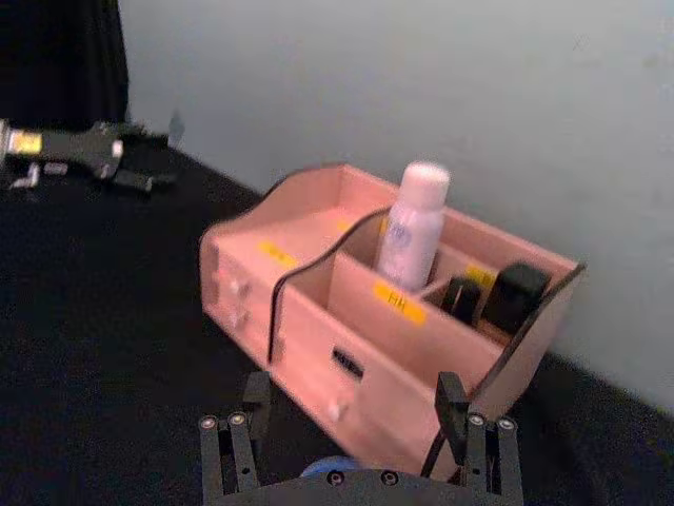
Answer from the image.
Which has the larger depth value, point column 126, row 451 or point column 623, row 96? point column 623, row 96
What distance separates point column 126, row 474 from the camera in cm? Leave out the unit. 27.7
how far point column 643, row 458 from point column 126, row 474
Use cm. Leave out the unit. 39.8
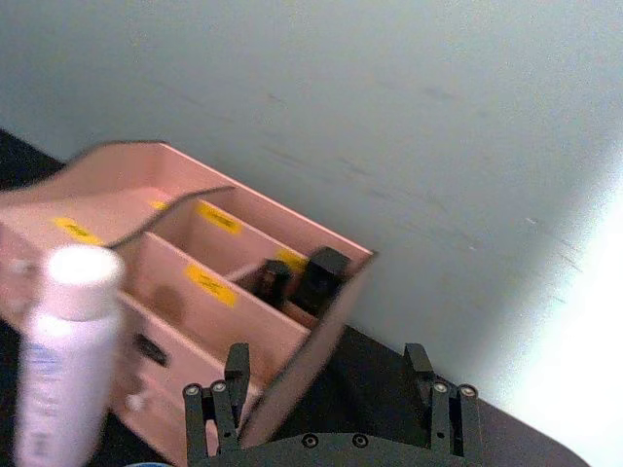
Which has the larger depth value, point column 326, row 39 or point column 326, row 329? point column 326, row 39
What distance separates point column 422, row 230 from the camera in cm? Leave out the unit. 42.8
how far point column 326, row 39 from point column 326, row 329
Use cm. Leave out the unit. 30.9
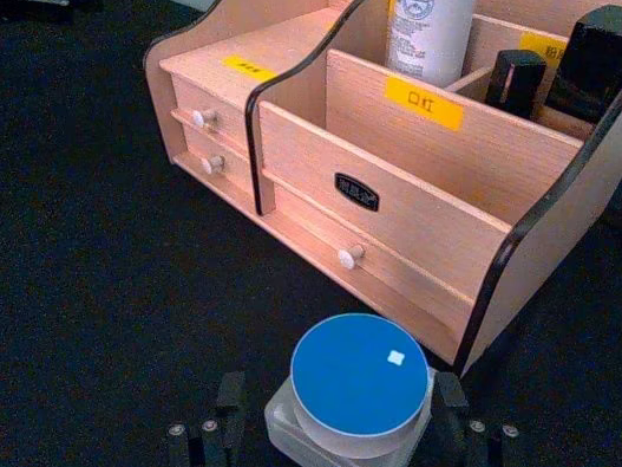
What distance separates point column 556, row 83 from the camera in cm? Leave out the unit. 21.7
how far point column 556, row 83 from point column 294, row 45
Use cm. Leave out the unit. 19.8
